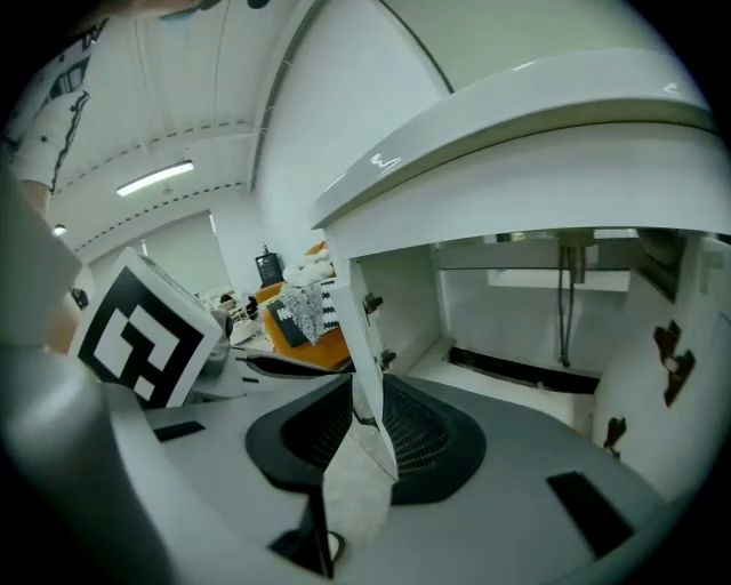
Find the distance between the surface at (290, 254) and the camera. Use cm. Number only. 231.5
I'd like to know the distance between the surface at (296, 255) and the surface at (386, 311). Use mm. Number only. 1976
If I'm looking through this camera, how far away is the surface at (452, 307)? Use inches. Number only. 28.3
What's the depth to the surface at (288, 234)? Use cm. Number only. 211.7
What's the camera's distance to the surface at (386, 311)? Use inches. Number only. 19.1
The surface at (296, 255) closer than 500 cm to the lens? Yes
